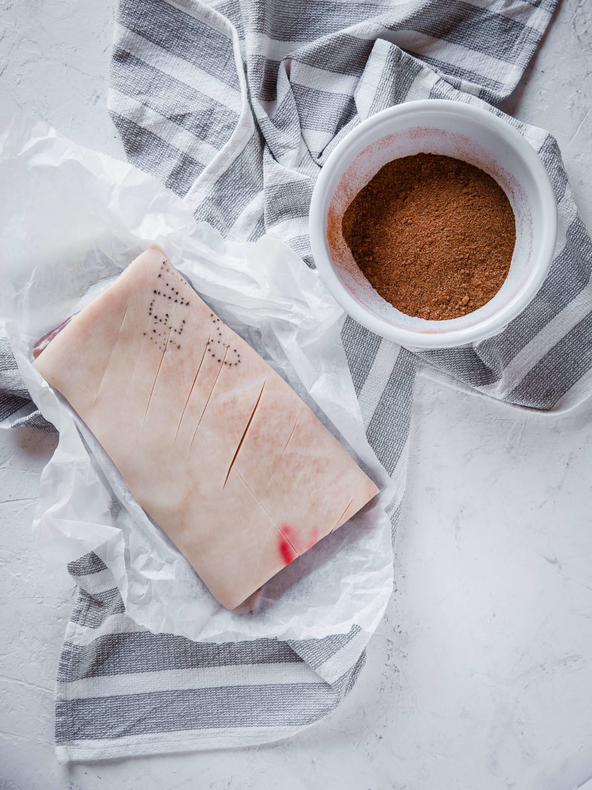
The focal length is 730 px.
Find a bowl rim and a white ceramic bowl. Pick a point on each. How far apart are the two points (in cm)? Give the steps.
Bowl rim: pixel (356, 148), depth: about 42.8 cm
White ceramic bowl: pixel (467, 147), depth: about 43.5 cm
Difference across the image: about 6.7 cm
Depth difference = 43.5 - 42.8 = 0.7 cm
Total distance = sqrt(difference across the image^2 + depth difference^2) = sqrt(6.7^2 + 0.7^2) = 6.7 cm
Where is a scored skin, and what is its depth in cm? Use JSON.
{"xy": [201, 430], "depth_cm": 44.5}
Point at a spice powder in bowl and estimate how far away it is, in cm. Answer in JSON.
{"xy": [432, 235], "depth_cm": 42.8}
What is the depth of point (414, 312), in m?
0.442
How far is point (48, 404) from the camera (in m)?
0.450
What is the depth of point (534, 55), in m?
0.467
